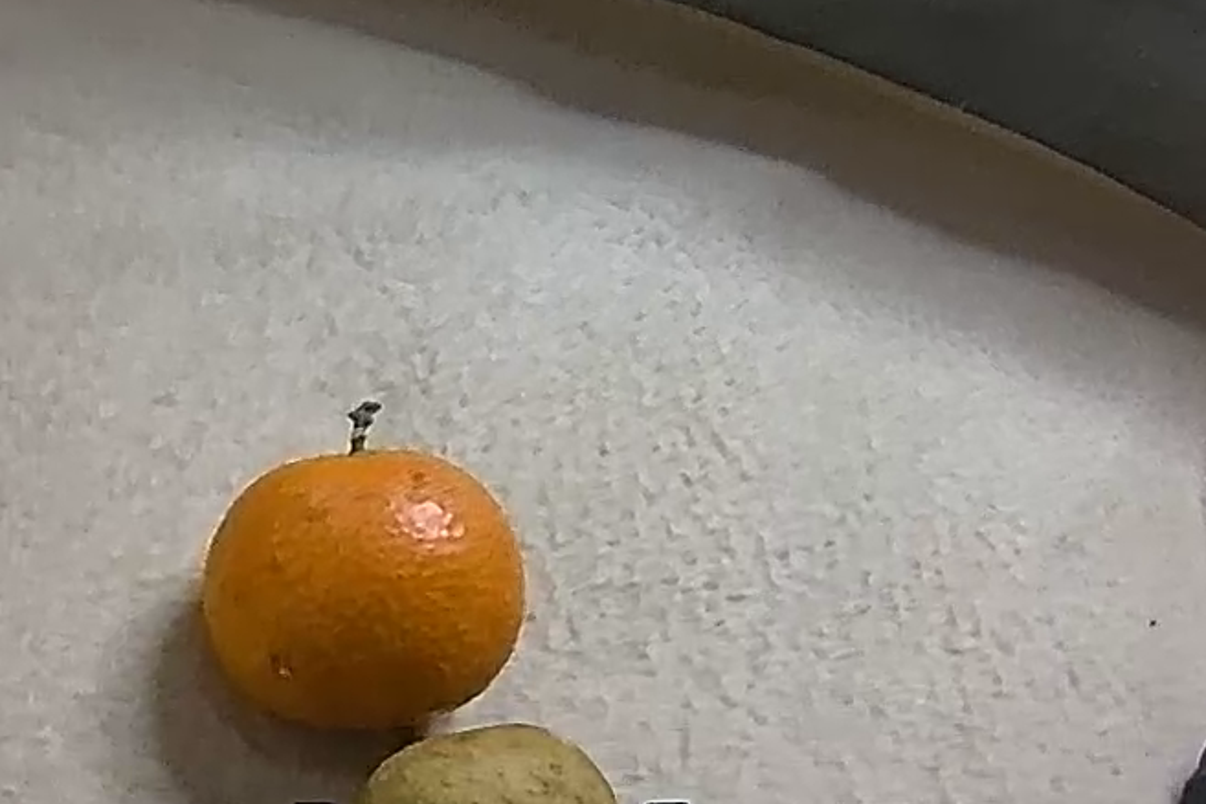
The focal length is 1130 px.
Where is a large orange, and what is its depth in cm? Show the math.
Location: (366, 580)
Endpoints: (230, 678), (495, 501)
Span in the image = sqrt((495 - 230)^2 + (678 - 501)^2) = 319 px
Real span: about 3.6 cm
Depth = focal length * real span / span in the image = 1130 * 3.6 / 319 = 12.8 cm
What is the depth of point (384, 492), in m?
0.12
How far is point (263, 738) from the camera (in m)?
0.13
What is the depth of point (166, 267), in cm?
16.8
